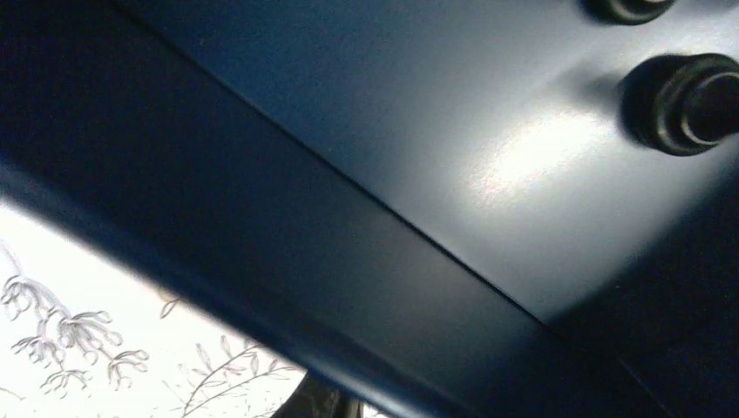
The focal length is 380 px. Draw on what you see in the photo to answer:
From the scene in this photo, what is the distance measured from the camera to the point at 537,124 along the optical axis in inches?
3.10

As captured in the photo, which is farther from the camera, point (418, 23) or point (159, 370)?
point (159, 370)

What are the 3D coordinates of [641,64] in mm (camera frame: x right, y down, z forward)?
(54, -28, 74)

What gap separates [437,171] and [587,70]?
3.6 cm

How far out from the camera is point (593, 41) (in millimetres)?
73

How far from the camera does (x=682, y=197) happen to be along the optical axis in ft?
0.276

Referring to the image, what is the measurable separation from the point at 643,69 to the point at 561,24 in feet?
0.063

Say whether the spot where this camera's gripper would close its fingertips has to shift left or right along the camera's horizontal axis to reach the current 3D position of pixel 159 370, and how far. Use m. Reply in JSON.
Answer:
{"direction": "left", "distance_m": 0.057}

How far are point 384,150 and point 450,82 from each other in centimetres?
1.9

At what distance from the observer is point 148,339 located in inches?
3.71

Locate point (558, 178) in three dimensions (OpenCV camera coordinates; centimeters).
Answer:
(4.1, -0.6, 8.3)

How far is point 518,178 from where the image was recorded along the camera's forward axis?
0.083 meters

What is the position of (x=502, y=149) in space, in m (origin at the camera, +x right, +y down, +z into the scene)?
(0.028, -0.012, 0.081)

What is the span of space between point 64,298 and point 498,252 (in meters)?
0.103

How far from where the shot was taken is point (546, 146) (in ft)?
0.264

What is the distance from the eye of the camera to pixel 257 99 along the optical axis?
0.242ft

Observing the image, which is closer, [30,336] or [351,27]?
[351,27]

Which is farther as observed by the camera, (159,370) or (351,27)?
(159,370)

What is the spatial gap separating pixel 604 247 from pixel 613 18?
1.97 inches

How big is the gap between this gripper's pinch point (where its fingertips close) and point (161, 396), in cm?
6.1

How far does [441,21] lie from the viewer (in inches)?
2.82

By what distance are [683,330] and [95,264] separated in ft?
0.462

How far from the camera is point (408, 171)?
0.266 feet

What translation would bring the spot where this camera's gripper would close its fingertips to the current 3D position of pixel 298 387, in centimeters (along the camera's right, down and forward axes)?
(-2.1, 1.2, 0.2)
